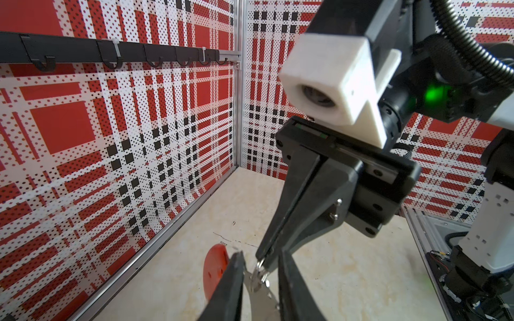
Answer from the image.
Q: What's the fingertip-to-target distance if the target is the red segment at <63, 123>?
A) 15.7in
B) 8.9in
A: A
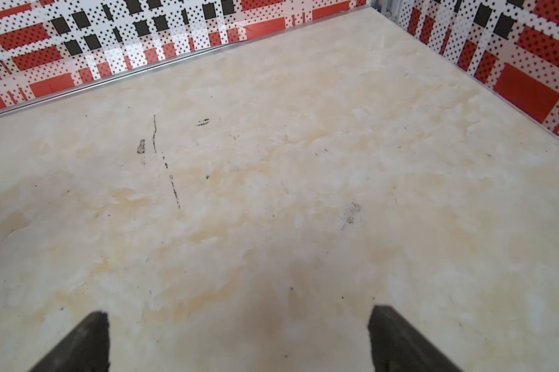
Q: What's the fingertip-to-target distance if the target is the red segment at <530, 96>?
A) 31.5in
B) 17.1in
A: B
